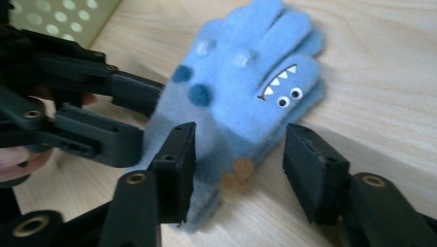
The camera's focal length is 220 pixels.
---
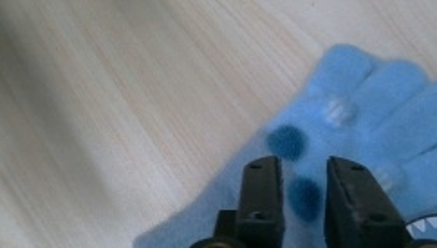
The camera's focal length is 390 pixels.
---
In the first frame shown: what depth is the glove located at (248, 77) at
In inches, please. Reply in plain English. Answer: The distance between the lens and the glove located at (248, 77) is 5 inches.
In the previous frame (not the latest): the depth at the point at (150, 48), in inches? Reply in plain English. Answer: The estimated depth of the point at (150, 48) from the camera is 8 inches.
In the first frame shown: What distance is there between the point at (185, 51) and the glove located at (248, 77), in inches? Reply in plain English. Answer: The estimated distance from the glove located at (248, 77) to the point at (185, 51) is 3 inches.
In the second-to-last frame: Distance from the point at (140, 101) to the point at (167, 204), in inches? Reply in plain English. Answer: A string stretched from the point at (167, 204) to the point at (140, 101) would measure 4 inches.
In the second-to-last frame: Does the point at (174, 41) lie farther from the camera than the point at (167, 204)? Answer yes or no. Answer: yes
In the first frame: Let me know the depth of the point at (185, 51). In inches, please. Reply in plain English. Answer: The distance from the camera to the point at (185, 51) comes out to 7 inches.
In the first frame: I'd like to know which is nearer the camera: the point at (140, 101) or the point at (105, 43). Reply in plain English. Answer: Weighing the point at (140, 101) against the point at (105, 43) for camera distance, the nearer is the point at (140, 101).
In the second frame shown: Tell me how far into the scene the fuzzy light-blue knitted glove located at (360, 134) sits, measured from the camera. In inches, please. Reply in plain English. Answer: From the look of it, the fuzzy light-blue knitted glove located at (360, 134) is 5 inches from the camera.
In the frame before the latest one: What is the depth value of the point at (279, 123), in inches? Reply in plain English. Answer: The point at (279, 123) has a depth from the camera of 4 inches.
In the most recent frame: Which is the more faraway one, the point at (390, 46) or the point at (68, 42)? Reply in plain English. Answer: Comparing the point at (68, 42) and the point at (390, 46), the more distant object is the point at (68, 42).
